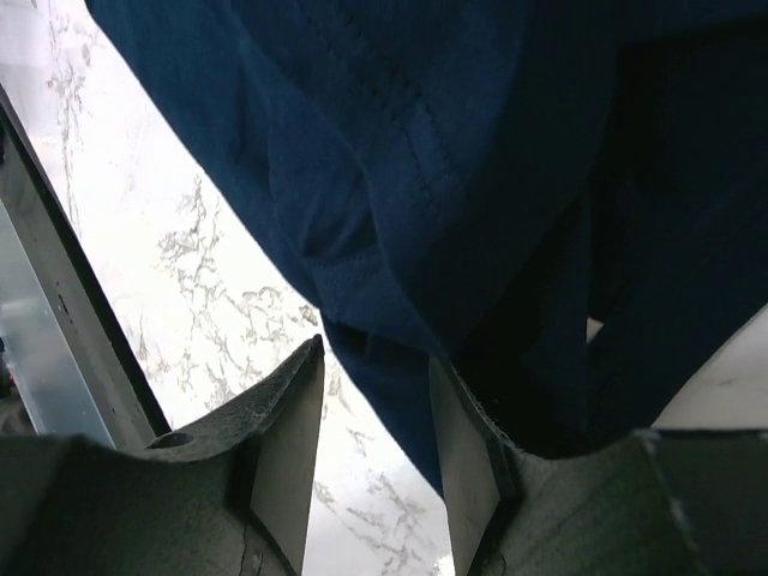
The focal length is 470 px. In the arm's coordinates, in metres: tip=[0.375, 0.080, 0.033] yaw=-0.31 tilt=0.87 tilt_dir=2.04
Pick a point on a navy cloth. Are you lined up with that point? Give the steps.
Navy cloth: at (430, 162)
Going straight down, the gripper lands at: (392, 345)
Offset right in the image ~ 0.035 m
Offset up in the image ~ 0.059 m
Image right, in the arm's axes = (cos(yaw), sin(yaw)) = (cos(-0.31), sin(-0.31)) = (0.952, -0.305)
Image up, in the arm's axes = (-sin(yaw), cos(yaw)) = (0.305, 0.952)
Move = offset right * image right + offset up * image up = 0.035 * (0.952, -0.305) + 0.059 * (0.305, 0.952) = (0.051, 0.045) m
Target = tip + move = (0.375, 0.080) + (0.051, 0.045) = (0.426, 0.125) m
Distance to move = sqrt(0.051**2 + 0.045**2) = 0.068 m
Lined up (within 0.02 m)? 0.068 >= 0.02, so no
